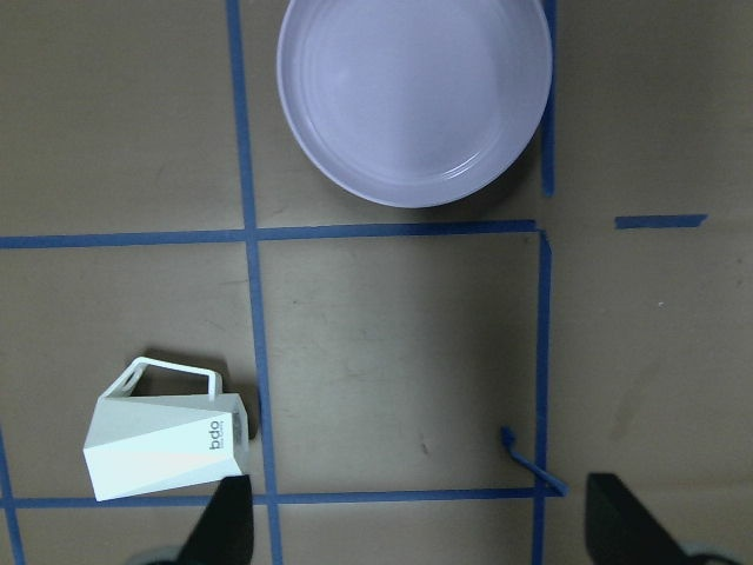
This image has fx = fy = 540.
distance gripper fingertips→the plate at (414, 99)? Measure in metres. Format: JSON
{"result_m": 0.324}
